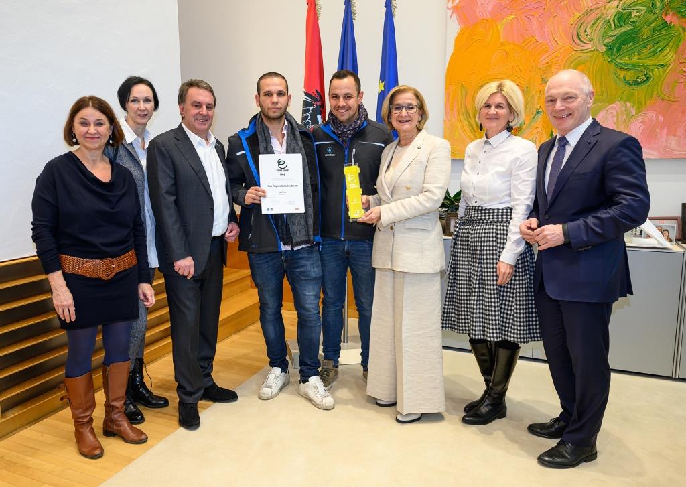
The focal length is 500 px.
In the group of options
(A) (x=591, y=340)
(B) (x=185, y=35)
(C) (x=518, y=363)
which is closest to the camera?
(A) (x=591, y=340)

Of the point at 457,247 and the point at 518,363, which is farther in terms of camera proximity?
the point at 518,363

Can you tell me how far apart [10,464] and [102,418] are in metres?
0.47

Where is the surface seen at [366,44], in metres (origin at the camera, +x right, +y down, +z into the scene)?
(0.21, -1.72, 4.30)

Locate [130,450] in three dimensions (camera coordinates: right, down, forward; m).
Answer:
(-1.00, 0.97, 2.34)

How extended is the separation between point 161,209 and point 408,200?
1.18 m

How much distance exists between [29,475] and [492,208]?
2.39m

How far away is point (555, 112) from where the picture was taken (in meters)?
2.09

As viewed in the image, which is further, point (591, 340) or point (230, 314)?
point (230, 314)

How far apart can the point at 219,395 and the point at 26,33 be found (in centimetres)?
233

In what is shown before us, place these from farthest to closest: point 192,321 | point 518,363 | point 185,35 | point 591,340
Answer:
point 185,35 → point 518,363 → point 192,321 → point 591,340

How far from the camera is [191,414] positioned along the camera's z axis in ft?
8.34

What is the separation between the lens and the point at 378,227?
2572mm

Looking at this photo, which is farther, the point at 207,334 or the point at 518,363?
the point at 518,363

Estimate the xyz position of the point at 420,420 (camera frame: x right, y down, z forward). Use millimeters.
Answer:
(405, 926, 2605)

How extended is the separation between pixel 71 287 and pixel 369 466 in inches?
59.3

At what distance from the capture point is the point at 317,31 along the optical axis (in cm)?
393

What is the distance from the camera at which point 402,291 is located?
247 cm

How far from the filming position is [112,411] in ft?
7.86

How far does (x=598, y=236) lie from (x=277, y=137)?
1658 millimetres

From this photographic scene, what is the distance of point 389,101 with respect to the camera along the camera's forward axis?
249 centimetres

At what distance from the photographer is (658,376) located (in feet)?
10.4

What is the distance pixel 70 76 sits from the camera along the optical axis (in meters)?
3.11
